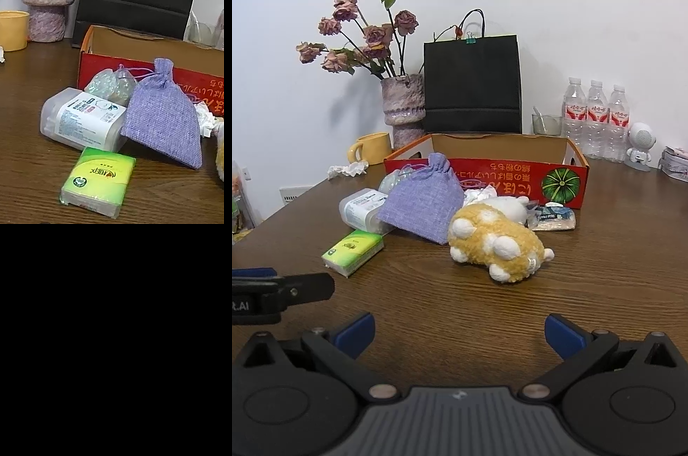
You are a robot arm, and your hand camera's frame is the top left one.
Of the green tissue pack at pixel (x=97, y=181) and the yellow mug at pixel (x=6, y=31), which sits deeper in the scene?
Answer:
the yellow mug
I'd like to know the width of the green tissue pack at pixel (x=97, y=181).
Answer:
4.9 centimeters
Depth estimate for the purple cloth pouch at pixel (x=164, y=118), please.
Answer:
30.5 centimeters
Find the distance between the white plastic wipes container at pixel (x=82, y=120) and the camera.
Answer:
27.6 centimeters
